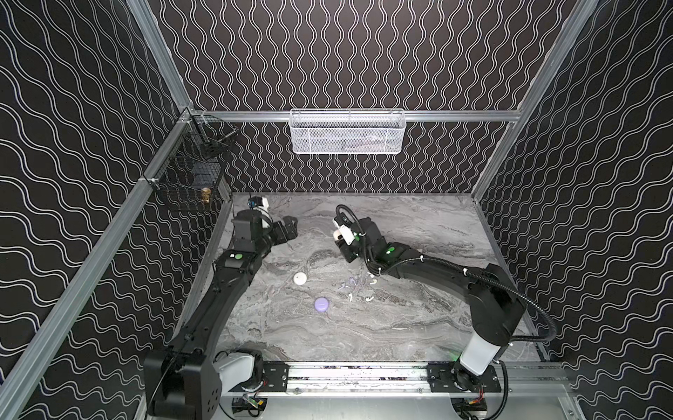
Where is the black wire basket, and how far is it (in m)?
(189, 171), 0.943 m
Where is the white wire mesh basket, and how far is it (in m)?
(370, 134), 0.963 m
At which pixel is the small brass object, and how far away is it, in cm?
(206, 191), 83.4 cm
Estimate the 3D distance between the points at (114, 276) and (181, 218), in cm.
30.9
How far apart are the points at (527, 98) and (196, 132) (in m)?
1.168
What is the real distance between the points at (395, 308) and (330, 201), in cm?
55.4
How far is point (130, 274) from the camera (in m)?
0.688
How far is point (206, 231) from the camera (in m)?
1.097
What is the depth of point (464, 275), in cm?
50.8
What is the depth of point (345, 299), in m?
0.915
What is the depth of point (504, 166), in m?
1.069
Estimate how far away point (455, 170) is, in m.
1.170
